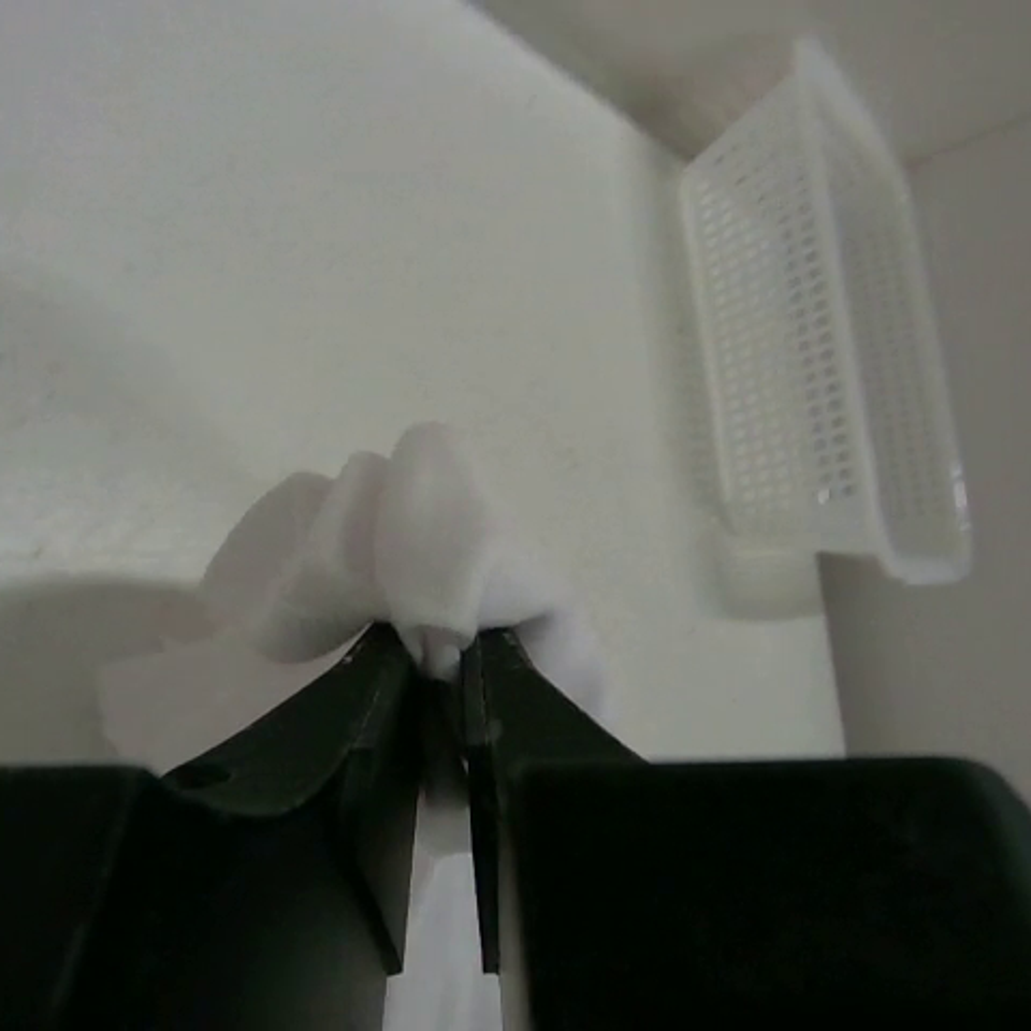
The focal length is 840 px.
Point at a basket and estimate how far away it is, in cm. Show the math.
Pixel: (830, 323)
Opposite edges: (770, 90), (850, 555)
Apparent size = √((850 - 770)² + (555 - 90)²) = 472 px
Real size ≈ 30.3 cm
Depth = focal length · real size / apparent size = 840 · 30.3 / 472 = 53.9 cm
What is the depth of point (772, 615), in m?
0.601
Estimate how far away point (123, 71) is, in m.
0.278
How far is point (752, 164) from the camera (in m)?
0.550
